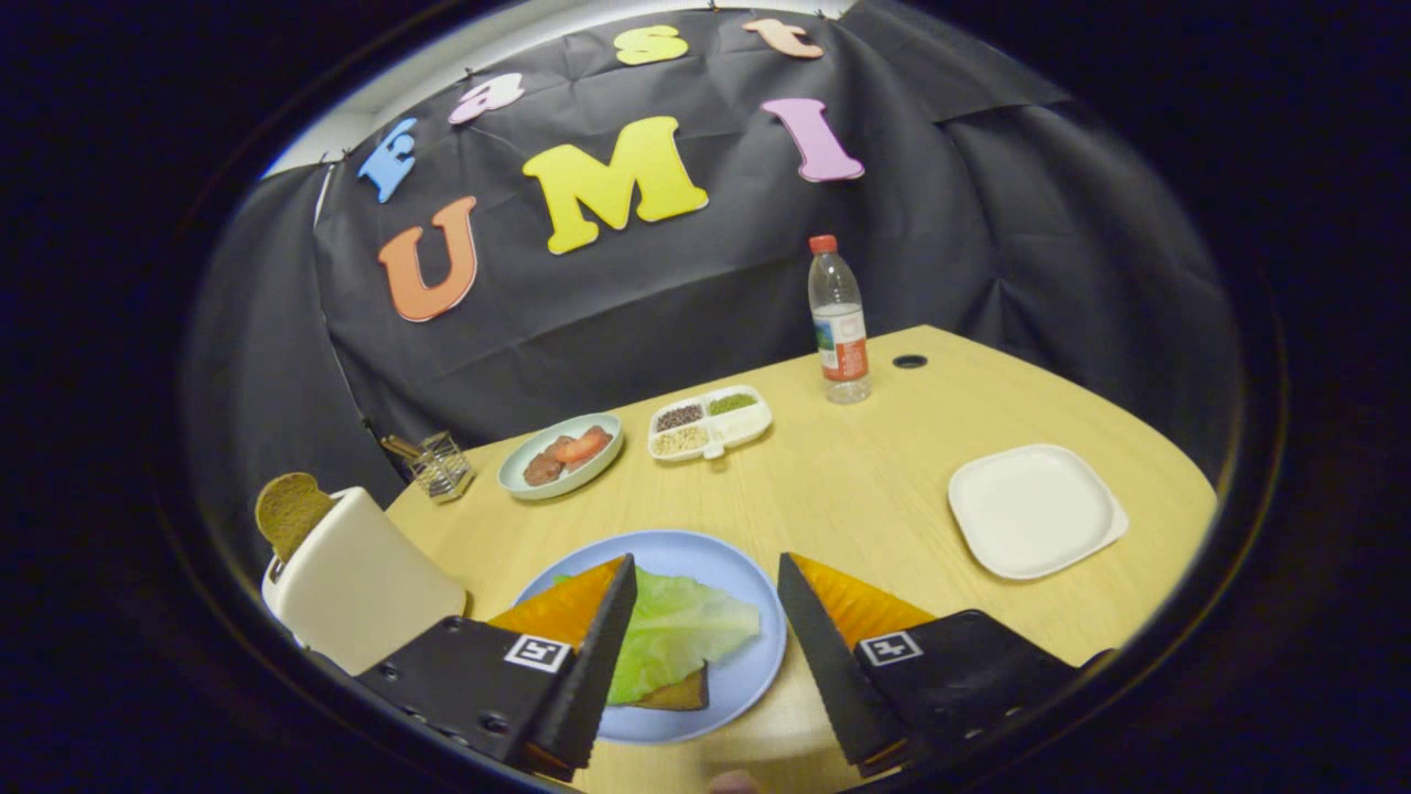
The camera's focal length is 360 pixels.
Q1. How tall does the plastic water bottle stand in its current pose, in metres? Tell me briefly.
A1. It stands 0.226 metres high.

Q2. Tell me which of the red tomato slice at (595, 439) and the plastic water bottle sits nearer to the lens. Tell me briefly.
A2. The plastic water bottle is the nearer one.

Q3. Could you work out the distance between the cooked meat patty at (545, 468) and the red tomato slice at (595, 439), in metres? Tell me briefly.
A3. About 0.089 metres apart.

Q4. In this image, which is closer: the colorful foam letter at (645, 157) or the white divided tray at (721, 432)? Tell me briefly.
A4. The white divided tray, it seems.

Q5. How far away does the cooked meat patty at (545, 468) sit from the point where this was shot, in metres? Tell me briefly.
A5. The depth is 0.449 metres.

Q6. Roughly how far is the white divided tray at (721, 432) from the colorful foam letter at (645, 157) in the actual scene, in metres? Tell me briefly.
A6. approx 0.688 metres

